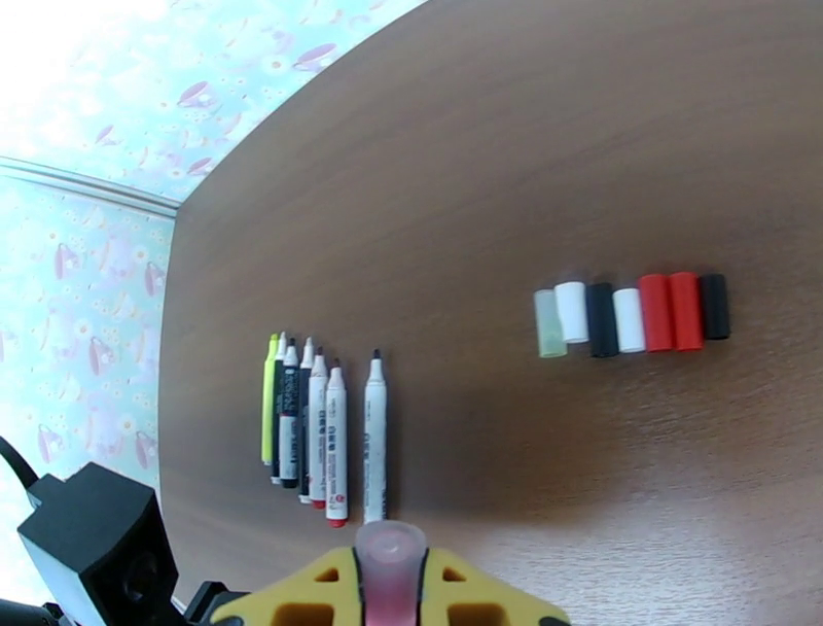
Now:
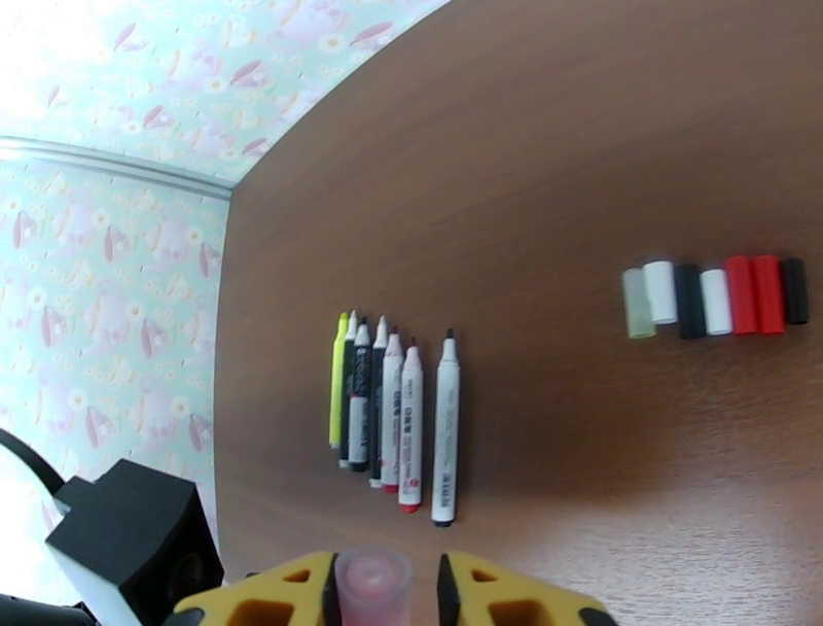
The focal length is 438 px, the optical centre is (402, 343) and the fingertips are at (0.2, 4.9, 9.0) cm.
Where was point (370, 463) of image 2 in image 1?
[299, 480]
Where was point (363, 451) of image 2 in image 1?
[293, 468]
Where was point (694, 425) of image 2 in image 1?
[609, 441]
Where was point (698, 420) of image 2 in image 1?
[612, 436]
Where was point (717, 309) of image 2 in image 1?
[630, 327]
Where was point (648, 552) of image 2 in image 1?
[567, 565]
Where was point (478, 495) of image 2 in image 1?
[406, 510]
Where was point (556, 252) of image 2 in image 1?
[472, 274]
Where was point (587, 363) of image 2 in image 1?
[501, 382]
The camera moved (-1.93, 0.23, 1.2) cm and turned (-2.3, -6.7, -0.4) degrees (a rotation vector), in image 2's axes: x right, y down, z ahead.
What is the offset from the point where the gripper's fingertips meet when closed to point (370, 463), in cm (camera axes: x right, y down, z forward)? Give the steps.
Same point in image 1: (299, 480)
Lens distortion: too large to triangulate
Depth ≈ 34.4 cm
Right of the camera ≈ -2.5 cm
Down from the camera ≈ 9.7 cm
From the fingertips = (right, down, depth) - fingertips = (-2.5, 9.7, 34.4) - (0.2, 4.9, 9.0) = (-2.7, 4.8, 25.4) cm
Would the fingertips close on that exact spot? no
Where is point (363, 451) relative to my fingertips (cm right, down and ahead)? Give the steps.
Same point in image 1: (293, 468)
Lens distortion: too large to triangulate
Depth ≈ 35.4 cm
Right of the camera ≈ -3.2 cm
Down from the camera ≈ 9.0 cm
From the fingertips = (right, down, depth) - fingertips = (-3.2, 9.0, 35.4) - (0.2, 4.9, 9.0) = (-3.4, 4.1, 26.4) cm
Would the fingertips close on that exact spot? no
